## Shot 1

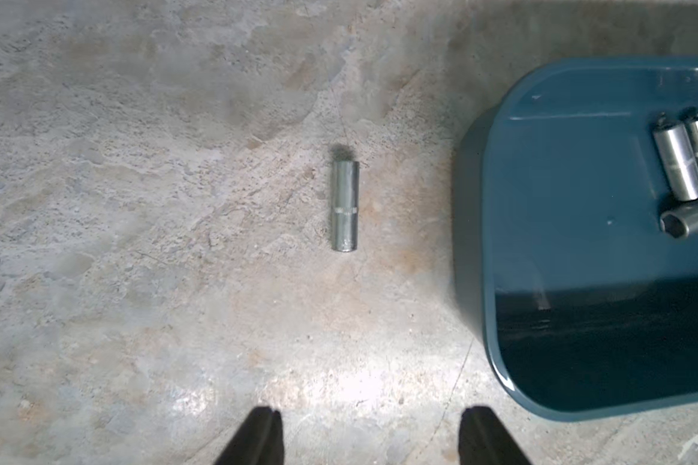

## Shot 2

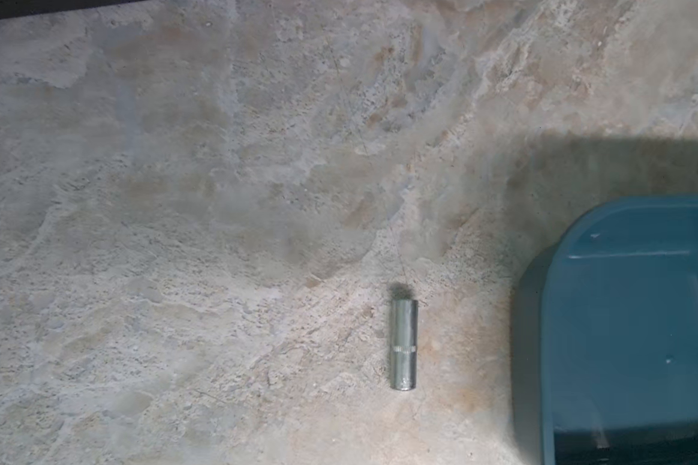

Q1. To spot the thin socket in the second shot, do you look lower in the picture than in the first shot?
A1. Yes.

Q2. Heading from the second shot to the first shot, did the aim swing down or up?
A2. Down.

